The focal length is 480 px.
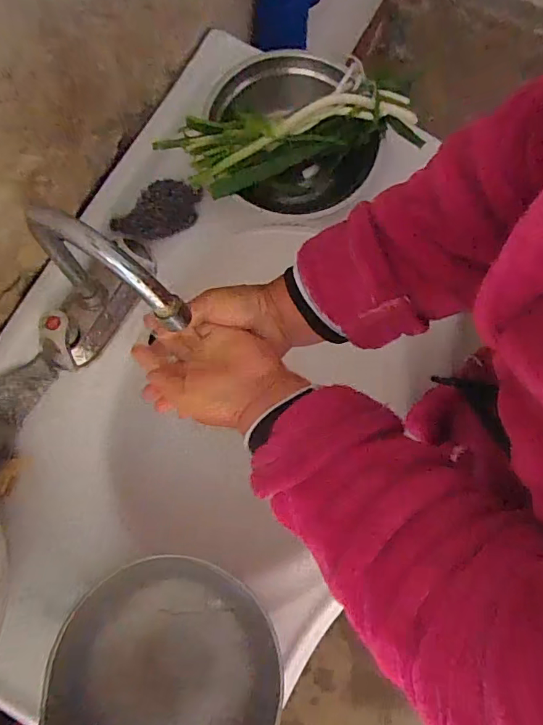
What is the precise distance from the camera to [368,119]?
52.8cm

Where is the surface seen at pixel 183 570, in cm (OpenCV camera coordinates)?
(-8.6, 20.3, 46.6)

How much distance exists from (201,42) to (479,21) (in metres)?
1.410

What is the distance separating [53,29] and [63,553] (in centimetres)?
47.6

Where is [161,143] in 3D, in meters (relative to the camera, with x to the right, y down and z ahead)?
(-0.125, -0.248, 0.543)

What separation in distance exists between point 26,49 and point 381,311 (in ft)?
1.166

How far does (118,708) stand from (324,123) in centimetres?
60.4

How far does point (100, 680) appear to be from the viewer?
0.418 metres

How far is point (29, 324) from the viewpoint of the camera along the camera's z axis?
526mm

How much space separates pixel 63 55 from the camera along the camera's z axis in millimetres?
429

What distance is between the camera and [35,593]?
0.451 meters

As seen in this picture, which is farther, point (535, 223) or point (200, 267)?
point (200, 267)

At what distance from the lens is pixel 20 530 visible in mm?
463

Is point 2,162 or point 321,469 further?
point 2,162

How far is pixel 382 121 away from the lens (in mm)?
528

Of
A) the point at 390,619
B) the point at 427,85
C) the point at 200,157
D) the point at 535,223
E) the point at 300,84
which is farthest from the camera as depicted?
the point at 427,85

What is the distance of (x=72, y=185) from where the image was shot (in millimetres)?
522

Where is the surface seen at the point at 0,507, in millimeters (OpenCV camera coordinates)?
(-262, 140, 462)

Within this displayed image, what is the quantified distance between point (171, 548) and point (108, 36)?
0.515 metres

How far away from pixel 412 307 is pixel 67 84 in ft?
1.248

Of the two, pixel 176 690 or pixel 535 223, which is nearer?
pixel 535 223

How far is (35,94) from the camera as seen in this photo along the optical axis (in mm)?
414

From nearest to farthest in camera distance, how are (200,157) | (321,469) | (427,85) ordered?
1. (321,469)
2. (200,157)
3. (427,85)
